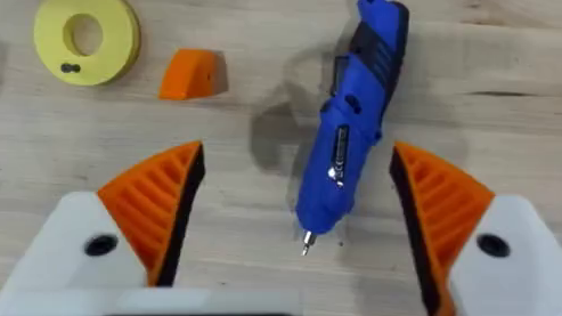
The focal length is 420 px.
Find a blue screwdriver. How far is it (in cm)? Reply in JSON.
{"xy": [367, 67], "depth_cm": 33.7}
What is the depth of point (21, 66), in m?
0.390
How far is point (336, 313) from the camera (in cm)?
40.3
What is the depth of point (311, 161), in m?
0.355
